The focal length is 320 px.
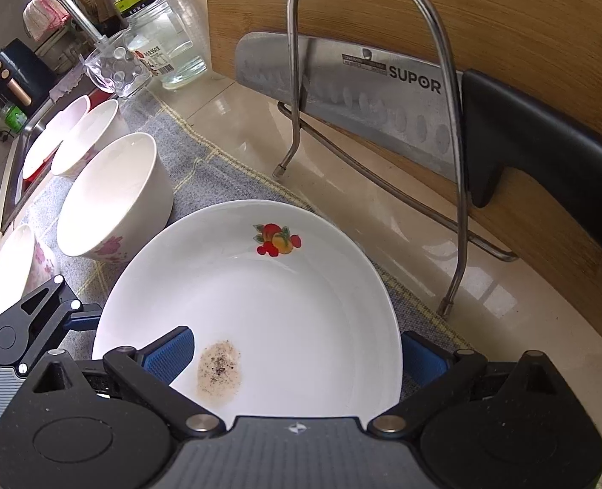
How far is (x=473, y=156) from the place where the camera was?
9.1cm

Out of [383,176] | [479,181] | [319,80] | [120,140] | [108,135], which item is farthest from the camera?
[108,135]

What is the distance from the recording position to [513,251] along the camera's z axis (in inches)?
4.22

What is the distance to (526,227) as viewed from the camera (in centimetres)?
9.5

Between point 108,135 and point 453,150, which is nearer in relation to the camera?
point 453,150

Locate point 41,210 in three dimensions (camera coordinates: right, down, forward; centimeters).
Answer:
(-36.2, -5.2, 33.2)

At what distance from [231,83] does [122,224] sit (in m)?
0.218

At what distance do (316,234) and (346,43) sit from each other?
0.094 meters

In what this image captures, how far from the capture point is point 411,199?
15.1 cm

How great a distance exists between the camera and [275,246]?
0.596ft

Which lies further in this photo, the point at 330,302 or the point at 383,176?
the point at 383,176

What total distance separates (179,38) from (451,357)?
1.306 feet

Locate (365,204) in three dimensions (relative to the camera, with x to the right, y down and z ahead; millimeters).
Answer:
(40, -25, 194)

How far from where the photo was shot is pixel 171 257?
7.54 inches

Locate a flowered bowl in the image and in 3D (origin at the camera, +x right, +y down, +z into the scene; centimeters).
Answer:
[112, 196], at (-16.1, -4.3, 23.5)

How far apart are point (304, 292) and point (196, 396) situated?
3.48 inches

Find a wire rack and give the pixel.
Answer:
(455, 119)

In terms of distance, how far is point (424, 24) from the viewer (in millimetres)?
84

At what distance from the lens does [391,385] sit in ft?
0.357

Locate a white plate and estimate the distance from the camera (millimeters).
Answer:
[299, 306], 167 millimeters

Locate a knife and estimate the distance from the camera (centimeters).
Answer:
[393, 102], 11.0 centimeters
